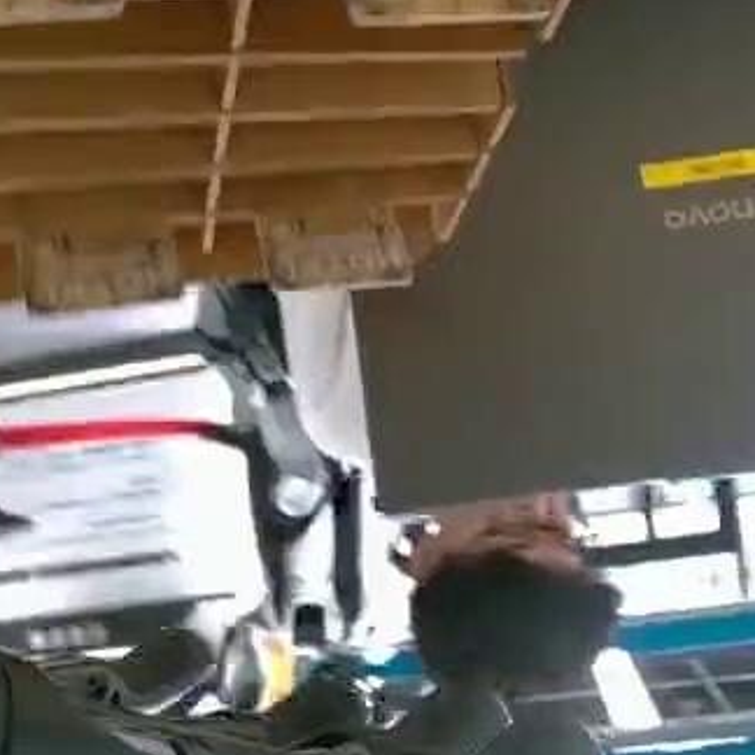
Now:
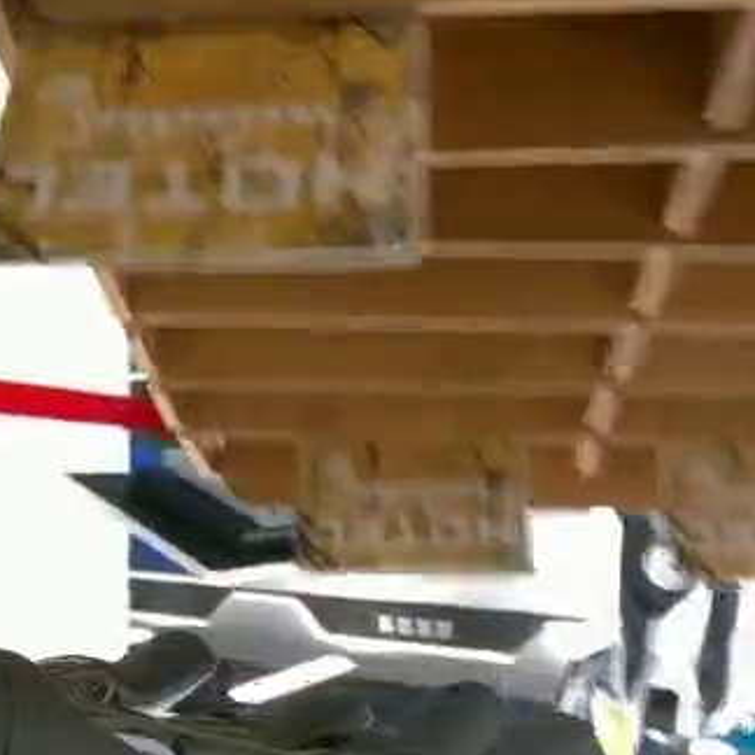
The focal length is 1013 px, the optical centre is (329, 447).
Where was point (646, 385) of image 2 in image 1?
[236, 165]
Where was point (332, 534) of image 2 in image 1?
[49, 295]
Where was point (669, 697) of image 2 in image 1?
[315, 611]
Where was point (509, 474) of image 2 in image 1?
[162, 241]
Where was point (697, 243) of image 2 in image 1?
[252, 48]
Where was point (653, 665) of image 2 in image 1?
[296, 586]
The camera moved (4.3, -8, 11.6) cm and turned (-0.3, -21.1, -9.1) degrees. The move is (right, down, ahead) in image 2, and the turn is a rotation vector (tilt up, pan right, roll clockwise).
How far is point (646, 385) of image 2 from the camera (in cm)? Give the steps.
Same point in image 1: (236, 165)
Lens distortion: small
Corrected for the turn = (236, 165) rotated by (0.3, 21.1, 9.1) degrees = (665, 166)
Disparity in y = 166 - 385 = -219 px
Pixels from centre = 166 - 447 = -281 px
Depth = (focal length · move down - pixels from centre · move ahead) / disparity = (1013 · (-8) - (-281) · 11.6) / (-219) = (-8104 - (-3259.6)) / (-219) = -4844.4 / (-219) = 22.1 cm
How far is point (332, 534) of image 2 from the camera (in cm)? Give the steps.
Same point in image 1: (49, 295)
Lens distortion: small
Corrected for the turn = (49, 295) rotated by (0.3, 21.1, 9.1) degrees = (455, 282)
Disparity in y = 282 - 534 = -252 px
Pixels from centre = 282 - 447 = -165 px
Depth = (focal length · move down - pixels from centre · move ahead) / disparity = (1013 · (-8) - (-165) · 11.6) / (-252) = (-8104 - (-1914)) / (-252) = -6190 / (-252) = 24.6 cm
